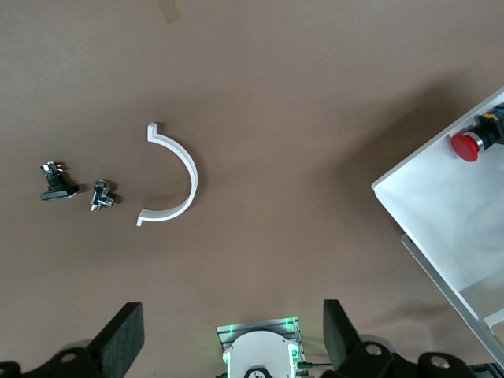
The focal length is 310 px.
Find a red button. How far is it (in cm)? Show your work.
Pixel: (466, 147)
Edges: (453, 147), (478, 147)
Size in the image = 478 − 453 = 25 px
Physical size ≈ 3.0 cm
Distance from the camera = focal length × physical size / size in the image = 310 × 3.0 / 25 = 37.2 cm
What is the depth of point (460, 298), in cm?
43.2
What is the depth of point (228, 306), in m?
0.679
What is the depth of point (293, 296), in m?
0.666
